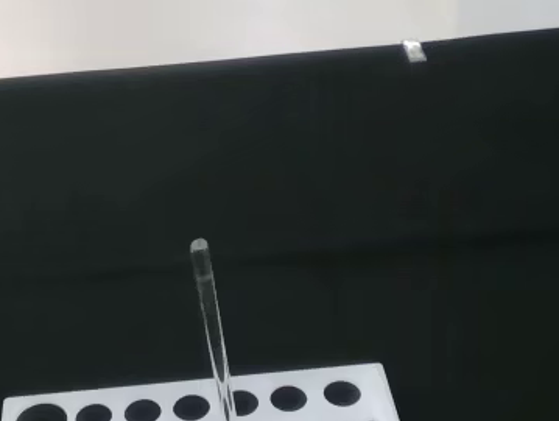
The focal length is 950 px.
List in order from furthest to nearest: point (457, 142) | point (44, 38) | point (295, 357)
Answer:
point (44, 38) > point (457, 142) > point (295, 357)

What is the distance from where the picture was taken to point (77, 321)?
721 mm

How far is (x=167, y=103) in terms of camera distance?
3.192ft

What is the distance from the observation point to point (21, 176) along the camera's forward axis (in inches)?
34.40

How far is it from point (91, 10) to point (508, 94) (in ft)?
6.590

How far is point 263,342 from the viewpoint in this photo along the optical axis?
0.704m

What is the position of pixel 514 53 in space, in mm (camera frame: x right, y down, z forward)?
(246, -164, 1046)

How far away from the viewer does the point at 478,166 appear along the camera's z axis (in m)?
0.884

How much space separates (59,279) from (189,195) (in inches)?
5.86

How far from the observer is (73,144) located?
0.915 meters

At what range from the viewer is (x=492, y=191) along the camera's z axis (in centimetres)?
85.4

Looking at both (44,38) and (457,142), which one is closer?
(457,142)

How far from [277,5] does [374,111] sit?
6.273ft

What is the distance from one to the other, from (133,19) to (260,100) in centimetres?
185.4

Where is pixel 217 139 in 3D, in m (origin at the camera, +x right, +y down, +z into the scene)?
(-0.060, -0.069, 0.920)

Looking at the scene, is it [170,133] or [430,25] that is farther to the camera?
[430,25]

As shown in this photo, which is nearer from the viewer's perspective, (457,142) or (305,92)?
(457,142)

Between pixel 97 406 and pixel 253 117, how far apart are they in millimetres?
459

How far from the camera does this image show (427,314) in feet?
2.392

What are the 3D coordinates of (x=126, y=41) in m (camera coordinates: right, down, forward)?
(-0.422, -0.468, 2.639)

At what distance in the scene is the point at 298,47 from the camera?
2.608m

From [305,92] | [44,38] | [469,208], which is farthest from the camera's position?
[44,38]

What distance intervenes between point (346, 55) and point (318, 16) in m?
1.748
